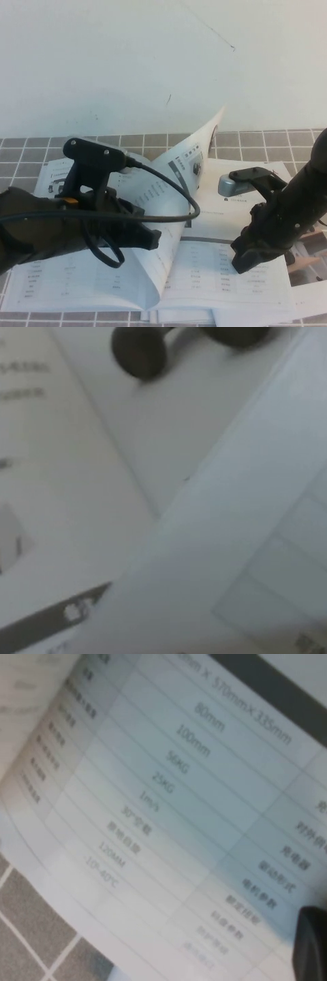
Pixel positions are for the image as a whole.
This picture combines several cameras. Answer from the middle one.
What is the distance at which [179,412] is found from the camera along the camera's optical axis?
0.251 metres

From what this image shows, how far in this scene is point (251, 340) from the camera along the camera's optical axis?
23.8 centimetres

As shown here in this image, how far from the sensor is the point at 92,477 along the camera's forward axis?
0.780ft

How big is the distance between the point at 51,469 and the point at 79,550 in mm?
28

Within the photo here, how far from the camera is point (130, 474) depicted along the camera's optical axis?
0.248 metres

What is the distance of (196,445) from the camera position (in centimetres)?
24.5

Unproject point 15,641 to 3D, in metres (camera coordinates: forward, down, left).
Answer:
(0.207, 0.041, 0.040)

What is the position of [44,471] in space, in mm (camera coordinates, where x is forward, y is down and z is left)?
(231, -6, 36)

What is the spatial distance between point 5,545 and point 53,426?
44 mm

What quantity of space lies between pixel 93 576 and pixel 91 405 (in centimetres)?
6.7

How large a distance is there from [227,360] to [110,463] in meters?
0.051

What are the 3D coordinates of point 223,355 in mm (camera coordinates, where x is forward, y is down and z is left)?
(249, -44, -20)

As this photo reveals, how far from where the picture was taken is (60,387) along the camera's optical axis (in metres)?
0.253

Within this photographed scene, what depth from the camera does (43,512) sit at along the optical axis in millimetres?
224

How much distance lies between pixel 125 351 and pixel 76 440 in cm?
3.7

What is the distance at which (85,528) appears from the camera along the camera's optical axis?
0.741ft

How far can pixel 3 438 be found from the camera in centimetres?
23.2

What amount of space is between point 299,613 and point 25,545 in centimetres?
11.8
